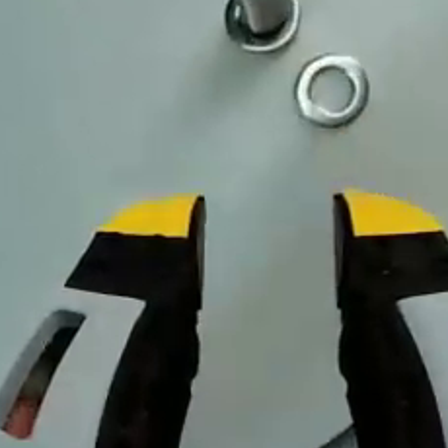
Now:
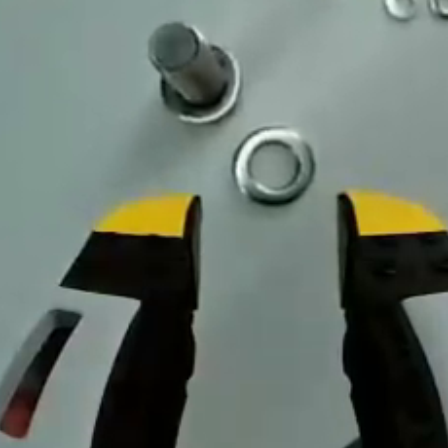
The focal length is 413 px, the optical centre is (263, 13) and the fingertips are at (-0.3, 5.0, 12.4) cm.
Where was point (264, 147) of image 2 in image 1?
[322, 72]
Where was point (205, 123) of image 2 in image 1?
[267, 52]
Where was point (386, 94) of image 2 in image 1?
[428, 22]
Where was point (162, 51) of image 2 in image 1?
out of view
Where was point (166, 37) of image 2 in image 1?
out of view
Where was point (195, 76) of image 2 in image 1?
[264, 3]
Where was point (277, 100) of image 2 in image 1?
[332, 28]
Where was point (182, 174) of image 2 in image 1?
[245, 102]
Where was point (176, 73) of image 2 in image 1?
out of view
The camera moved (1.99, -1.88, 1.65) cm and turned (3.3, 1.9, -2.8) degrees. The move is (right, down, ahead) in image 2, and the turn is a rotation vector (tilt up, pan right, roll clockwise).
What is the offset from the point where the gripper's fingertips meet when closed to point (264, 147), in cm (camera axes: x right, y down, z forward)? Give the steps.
Match in image 1: (322, 72)
Lens distortion: too large to triangulate
Depth: about 18.1 cm
Right of the camera: about 0.1 cm
Down from the camera: about 6.1 cm
From the fingertips = (right, down, depth) - fingertips = (0.1, 6.1, 18.1) - (-0.3, 5.0, 12.4) = (0.4, 1.1, 5.7) cm
Between the fingers? no
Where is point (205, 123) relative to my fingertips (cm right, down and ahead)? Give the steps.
Match in image 1: (267, 52)
Lens distortion: small
Without the rotation = (267, 52) rotated by (-3.3, -1.9, 2.8) degrees = (251, 76)
Parallax in y = 76 - 123 = -47 px
Pixels from centre = 76 - 13 = 63 px
Depth = (focal length * move down - pixels from centre * move ahead) / parallax = (413 * (-1.88) - 63 * 1.65) / (-47) = (-776.44 - 103.95) / (-47) = -880.39 / (-47) = 18.7 cm
Right of the camera = (x - centre x) * depth / focal length = (205 - 263) * 18.7 / 413 = -2.6 cm
Down from the camera = (y - centre y) * depth / focal length = (123 - 13) * 18.7 / 413 = 5.0 cm
From the fingertips = (right, down, depth) - fingertips = (-2.6, 5.0, 18.7) - (-0.3, 5.0, 12.4) = (-2.3, 0.0, 6.3) cm
Between the fingers? no
